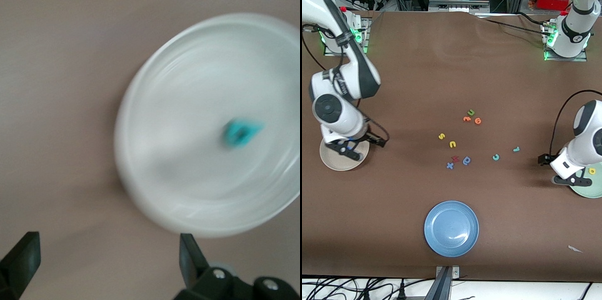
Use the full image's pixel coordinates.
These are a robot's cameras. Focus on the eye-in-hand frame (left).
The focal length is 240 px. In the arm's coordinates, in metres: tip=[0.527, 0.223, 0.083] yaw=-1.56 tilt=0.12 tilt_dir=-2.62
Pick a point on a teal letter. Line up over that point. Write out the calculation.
Teal letter: pixel (240, 132)
Going straight down, the gripper lands at: (111, 191)
Offset right in the image ≈ 0.129 m
Offset up in the image ≈ 0.059 m
Image right, in the arm's axes = (cos(yaw), sin(yaw)) = (cos(-1.56), sin(-1.56)) = (0.011, -1.000)
Image up, in the arm's axes = (-sin(yaw), cos(yaw)) = (1.000, 0.011)
Move = offset right × image right + offset up × image up = 0.129 × (0.011, -1.000) + 0.059 × (1.000, 0.011) = (0.060, -0.128) m
New position = tip + move = (0.527, 0.223) + (0.060, -0.128) = (0.587, 0.095) m
Length of the move = √(0.060² + (-0.128)²) = 0.141 m
Already lined up (within 0.02 m)? 0.141 ≥ 0.02, so no
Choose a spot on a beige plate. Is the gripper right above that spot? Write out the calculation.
Beige plate: pixel (176, 93)
Going straight down, the gripper lands at: (111, 191)
Offset right in the image ≈ 0.063 m
Offset up in the image ≈ 0.096 m
Image right, in the arm's axes = (cos(yaw), sin(yaw)) = (cos(-1.56), sin(-1.56)) = (0.011, -1.000)
Image up, in the arm's axes = (-sin(yaw), cos(yaw)) = (1.000, 0.011)
Move = offset right × image right + offset up × image up = 0.063 × (0.011, -1.000) + 0.096 × (1.000, 0.011) = (0.097, -0.062) m
New position = tip + move = (0.527, 0.223) + (0.097, -0.062) = (0.624, 0.161) m
Length of the move = √(0.097² + (-0.062)²) = 0.115 m
Lined up (within 0.02 m)? 0.115 ≥ 0.02, so no
